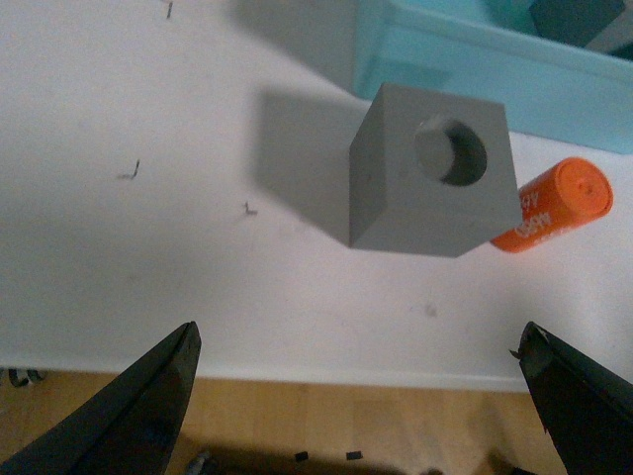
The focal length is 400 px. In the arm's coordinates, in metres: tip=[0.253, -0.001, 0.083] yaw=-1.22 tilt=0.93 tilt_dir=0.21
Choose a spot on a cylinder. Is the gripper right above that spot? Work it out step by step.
Cylinder: at (554, 204)
Spot straight below the gripper: (272, 375)
Gap right in the picture ≈ 0.174 m
Gap up in the picture ≈ 0.109 m
Picture right, in the arm's axes = (cos(yaw), sin(yaw)) = (cos(-1.22), sin(-1.22)) = (0.344, -0.939)
Picture up, in the arm's axes = (-sin(yaw), cos(yaw)) = (0.939, 0.344)
Move = gap right * picture right + gap up * picture up = 0.174 * (0.344, -0.939) + 0.109 * (0.939, 0.344) = (0.162, -0.126) m
New position = tip + move = (0.253, -0.001) + (0.162, -0.126) = (0.415, -0.127) m
Distance to move = sqrt(0.162^2 + (-0.126)^2) = 0.205 m
Lined up (within 0.02 m)? 0.205 >= 0.02, so no
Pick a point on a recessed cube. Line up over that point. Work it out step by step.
Recessed cube: at (430, 174)
Spot straight below the gripper: (272, 375)
Gap right in the picture ≈ 0.087 m
Gap up in the picture ≈ 0.121 m
Picture right, in the arm's axes = (cos(yaw), sin(yaw)) = (cos(-1.22), sin(-1.22)) = (0.344, -0.939)
Picture up, in the arm's axes = (-sin(yaw), cos(yaw)) = (0.939, 0.344)
Move = gap right * picture right + gap up * picture up = 0.087 * (0.344, -0.939) + 0.121 * (0.939, 0.344) = (0.144, -0.040) m
New position = tip + move = (0.253, -0.001) + (0.144, -0.040) = (0.397, -0.041) m
Distance to move = sqrt(0.144^2 + (-0.040)^2) = 0.149 m
Already lined up (within 0.02 m)? 0.149 >= 0.02, so no
